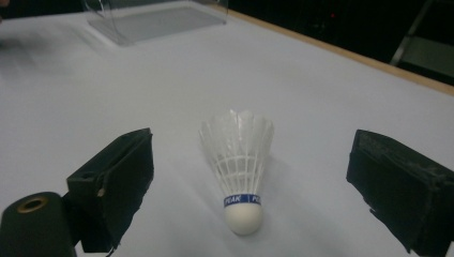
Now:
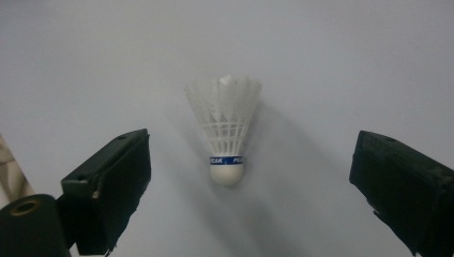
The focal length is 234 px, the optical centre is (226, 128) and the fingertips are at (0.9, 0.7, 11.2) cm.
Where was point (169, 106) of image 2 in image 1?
[178, 157]
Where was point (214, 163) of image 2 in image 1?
[230, 203]
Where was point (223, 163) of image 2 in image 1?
[240, 201]
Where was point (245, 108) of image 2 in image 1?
[261, 145]
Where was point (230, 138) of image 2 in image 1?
[248, 174]
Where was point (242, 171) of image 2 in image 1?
[261, 217]
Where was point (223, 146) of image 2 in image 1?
[240, 183]
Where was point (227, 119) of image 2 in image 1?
[245, 152]
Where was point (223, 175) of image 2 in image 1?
[241, 219]
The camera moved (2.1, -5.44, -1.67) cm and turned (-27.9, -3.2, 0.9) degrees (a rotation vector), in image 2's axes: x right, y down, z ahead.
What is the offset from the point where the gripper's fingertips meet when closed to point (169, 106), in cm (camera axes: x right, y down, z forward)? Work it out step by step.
Same point in image 1: (178, 157)
Lens distortion: small
Without the rotation = (178, 157) rotated by (27.9, 3.2, -0.9) degrees = (189, 40)
Parallax in y = 40 - 106 = -66 px
Pixels from centre = 40 - 128 = -88 px
Depth = (focal length * move down - pixels from centre * move ahead) / parallax = (234 * (-5.44) - (-88) * (-1.67)) / (-66) = (-1272.96 - 146.96) / (-66) = -1419.92 / (-66) = 21.5 cm
Right of the camera = (x - centre x) * depth / focal length = (169 - 226) * 21.5 / 234 = -5.2 cm
Down from the camera = (y - centre y) * depth / focal length = (106 - 128) * 21.5 / 234 = -2.0 cm
Offset = (right, down, depth) - fingertips = (-5.2, -2.0, 21.5) - (0.9, 0.7, 11.2) = (-6.1, -2.7, 10.3) cm
Between the fingers? no
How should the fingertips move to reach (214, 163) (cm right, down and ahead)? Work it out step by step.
Same point in image 1: (230, 203)
Lens distortion: small
Without the rotation = (230, 203) rotated by (27.9, 3.2, -0.9) degrees = (243, 86)
Parallax in y = 86 - 163 = -77 px
Pixels from centre = 86 - 128 = -42 px
Depth = (focal length * move down - pixels from centre * move ahead) / parallax = (234 * (-5.44) - (-42) * (-1.67)) / (-77) = (-1272.96 - 70.14) / (-77) = -1343.1 / (-77) = 17.4 cm
Right of the camera = (x - centre x) * depth / focal length = (214 - 226) * 17.4 / 234 = -0.9 cm
Down from the camera = (y - centre y) * depth / focal length = (163 - 128) * 17.4 / 234 = 2.6 cm
Offset = (right, down, depth) - fingertips = (-0.9, 2.6, 17.4) - (0.9, 0.7, 11.2) = (-1.8, 1.9, 6.2) cm
Between the fingers? no
